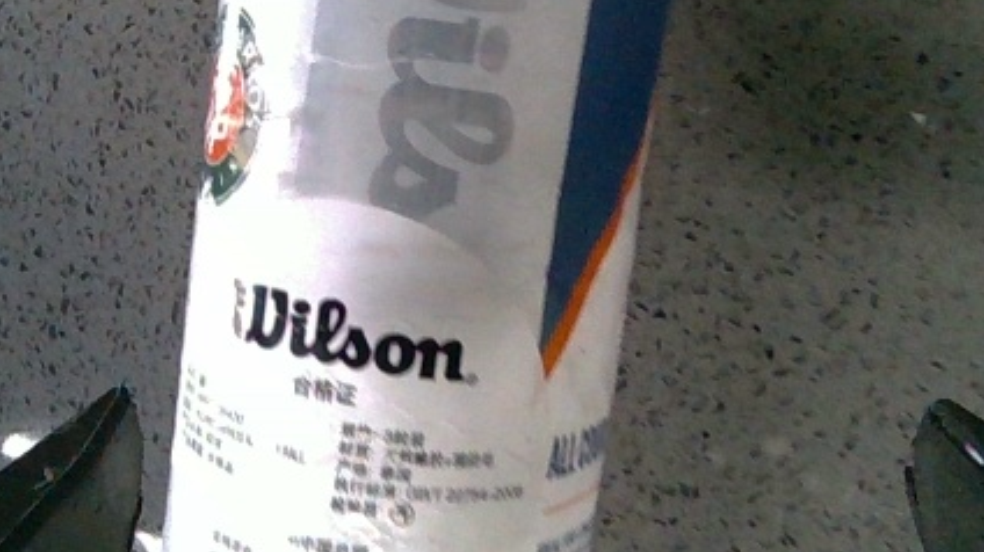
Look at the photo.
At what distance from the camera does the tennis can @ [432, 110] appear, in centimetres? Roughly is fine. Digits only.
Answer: 12
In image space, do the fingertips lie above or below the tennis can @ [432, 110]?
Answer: below
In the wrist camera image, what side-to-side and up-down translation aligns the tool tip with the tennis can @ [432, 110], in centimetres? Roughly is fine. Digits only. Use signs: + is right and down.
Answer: -1, -2
